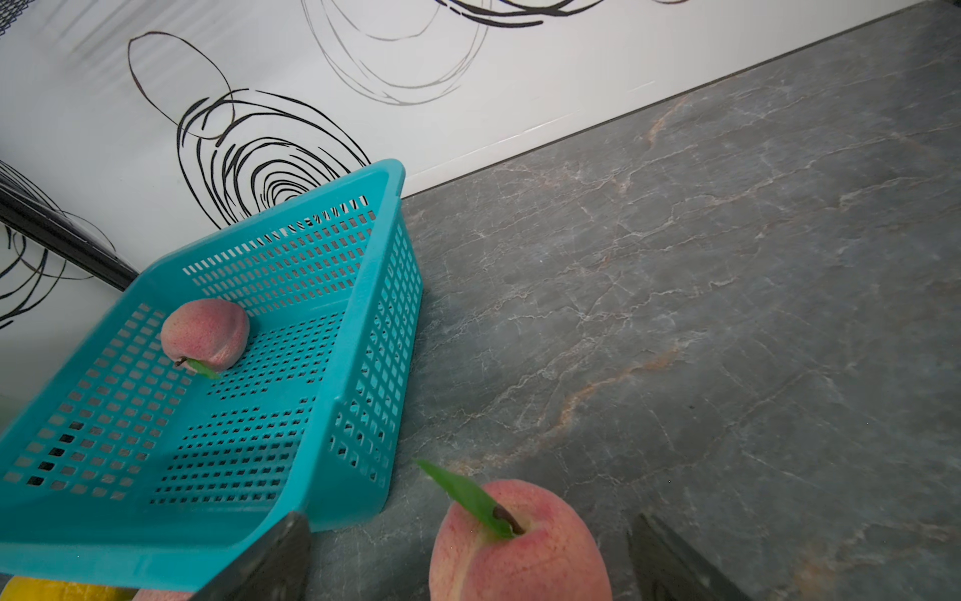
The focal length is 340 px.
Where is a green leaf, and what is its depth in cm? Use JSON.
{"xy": [475, 502], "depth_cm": 13.5}
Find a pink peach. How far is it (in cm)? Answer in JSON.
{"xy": [548, 564], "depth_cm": 11.9}
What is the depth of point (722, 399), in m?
0.181
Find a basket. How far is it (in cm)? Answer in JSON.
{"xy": [155, 464], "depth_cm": 33.2}
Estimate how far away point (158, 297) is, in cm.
37.9
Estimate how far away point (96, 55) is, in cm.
40.9
